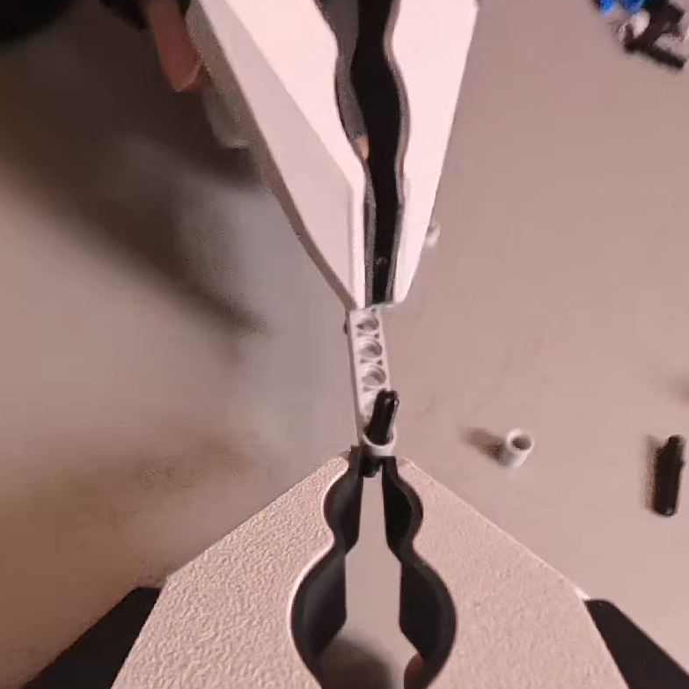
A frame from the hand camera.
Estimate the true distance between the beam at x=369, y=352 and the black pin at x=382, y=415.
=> 2.2cm
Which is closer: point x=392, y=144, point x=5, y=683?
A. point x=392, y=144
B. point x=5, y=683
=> B. point x=5, y=683
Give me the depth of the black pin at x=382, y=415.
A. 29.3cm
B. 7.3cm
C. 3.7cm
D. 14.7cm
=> D. 14.7cm
